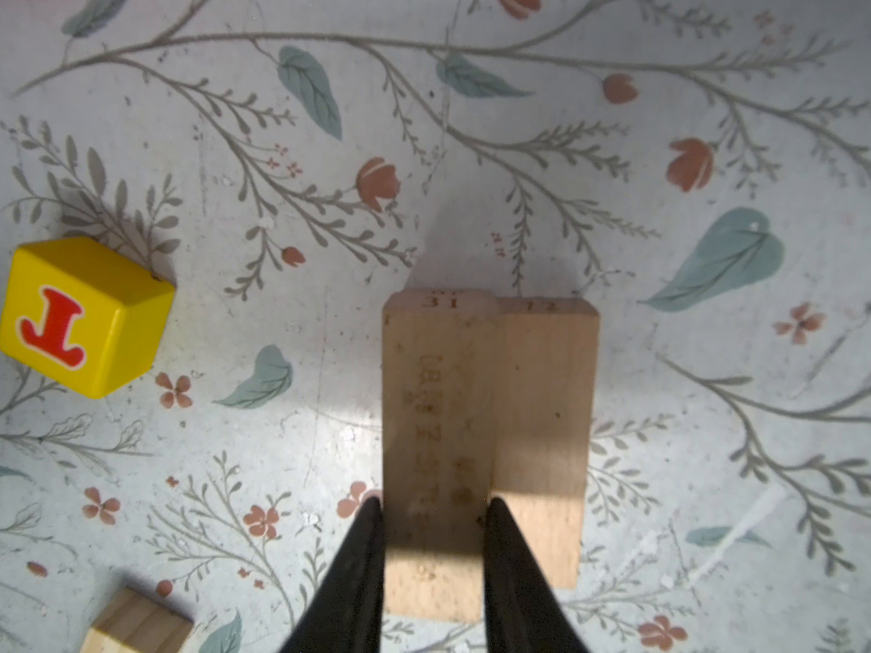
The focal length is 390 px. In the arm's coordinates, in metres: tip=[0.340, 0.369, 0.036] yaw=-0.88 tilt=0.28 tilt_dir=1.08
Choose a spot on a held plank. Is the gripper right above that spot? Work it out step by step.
Held plank: pixel (432, 415)
Where the gripper would land: (432, 519)
Offset right in the picture ≈ 0.001 m
Offset up in the picture ≈ 0.028 m
Picture right, in the arm's axes = (cos(yaw), sin(yaw)) = (cos(-0.88), sin(-0.88)) = (0.637, -0.771)
Picture up, in the arm's axes = (-sin(yaw), cos(yaw)) = (0.771, 0.637)
Move = offset right × picture right + offset up × picture up = 0.001 × (0.637, -0.771) + 0.028 × (0.771, 0.637) = (0.022, 0.017) m
Target = tip + move = (0.340, 0.369) + (0.022, 0.017) = (0.362, 0.386) m
Distance to move = √(0.022² + 0.017²) = 0.028 m
Lined up (within 0.02 m)? 0.028 ≥ 0.02, so no
